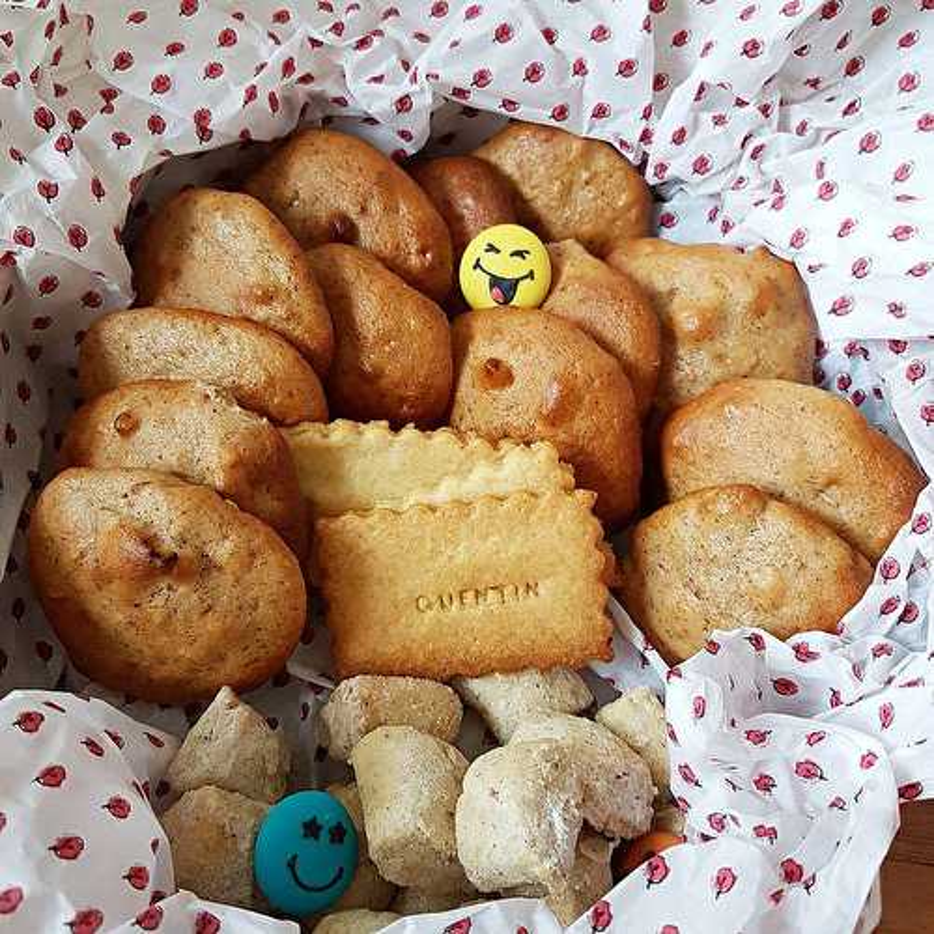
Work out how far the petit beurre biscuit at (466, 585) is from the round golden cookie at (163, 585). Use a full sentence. Measured point to point, the petit beurre biscuit at (466, 585) and the round golden cookie at (163, 585) are 7.5 cm apart.
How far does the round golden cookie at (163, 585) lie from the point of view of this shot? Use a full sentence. The z-distance from the camera to the round golden cookie at (163, 585) is 43.8 cm.
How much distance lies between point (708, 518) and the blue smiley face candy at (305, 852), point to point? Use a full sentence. Measured point to point, point (708, 518) and the blue smiley face candy at (305, 852) are 12.9 cm apart.
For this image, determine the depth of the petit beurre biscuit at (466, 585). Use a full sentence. The distance from the camera to the petit beurre biscuit at (466, 585) is 46.9 cm.
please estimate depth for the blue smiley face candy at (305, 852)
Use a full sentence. The blue smiley face candy at (305, 852) sits 42.0 cm from the camera.
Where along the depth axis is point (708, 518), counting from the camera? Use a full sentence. From the viewpoint of this photo, point (708, 518) is 47.5 cm away.
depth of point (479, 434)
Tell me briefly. Looking through the camera, point (479, 434) is about 49.3 cm away.
